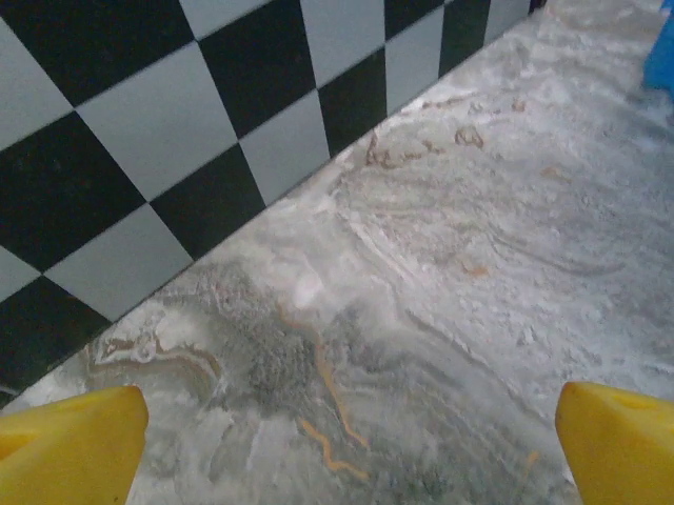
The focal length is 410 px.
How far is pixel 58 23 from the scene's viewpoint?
9.8 centimetres

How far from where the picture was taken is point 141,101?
0.401 feet

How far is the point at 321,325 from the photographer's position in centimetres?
15.6

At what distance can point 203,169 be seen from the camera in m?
0.15

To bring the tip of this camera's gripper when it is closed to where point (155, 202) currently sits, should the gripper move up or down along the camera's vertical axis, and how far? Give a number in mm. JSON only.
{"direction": "up", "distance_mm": 53}

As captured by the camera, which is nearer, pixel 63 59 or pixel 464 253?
pixel 63 59

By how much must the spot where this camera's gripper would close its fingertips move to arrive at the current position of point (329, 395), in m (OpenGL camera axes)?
(-0.006, -0.014, -0.049)

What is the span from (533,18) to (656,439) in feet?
0.85

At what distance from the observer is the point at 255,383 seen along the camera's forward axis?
0.15m

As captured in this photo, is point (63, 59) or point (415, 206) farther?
point (415, 206)

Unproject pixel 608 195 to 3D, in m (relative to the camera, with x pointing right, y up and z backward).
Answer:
(0.112, 0.025, -0.173)

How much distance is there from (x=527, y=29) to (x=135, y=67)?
225mm

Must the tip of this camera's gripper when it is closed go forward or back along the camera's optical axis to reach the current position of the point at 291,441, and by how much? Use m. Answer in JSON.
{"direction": "forward", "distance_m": 0.043}

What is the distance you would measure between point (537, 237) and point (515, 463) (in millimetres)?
86

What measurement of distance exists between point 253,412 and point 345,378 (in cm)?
3.4

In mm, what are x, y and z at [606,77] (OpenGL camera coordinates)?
(137, 91, -212)

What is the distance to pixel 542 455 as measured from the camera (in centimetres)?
12.5

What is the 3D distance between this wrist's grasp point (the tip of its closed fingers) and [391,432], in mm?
49

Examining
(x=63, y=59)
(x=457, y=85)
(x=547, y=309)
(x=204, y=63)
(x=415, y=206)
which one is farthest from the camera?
(x=457, y=85)

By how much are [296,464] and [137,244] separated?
9.6 cm

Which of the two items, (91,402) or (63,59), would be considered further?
(63,59)

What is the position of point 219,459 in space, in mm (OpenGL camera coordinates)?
(-40, -68, -135)

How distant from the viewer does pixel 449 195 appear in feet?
0.60

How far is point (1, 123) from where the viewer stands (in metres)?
0.10

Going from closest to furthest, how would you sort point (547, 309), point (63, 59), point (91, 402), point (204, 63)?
point (91, 402) < point (63, 59) < point (204, 63) < point (547, 309)

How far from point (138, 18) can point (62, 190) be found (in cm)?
5.4

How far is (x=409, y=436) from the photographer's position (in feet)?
0.43
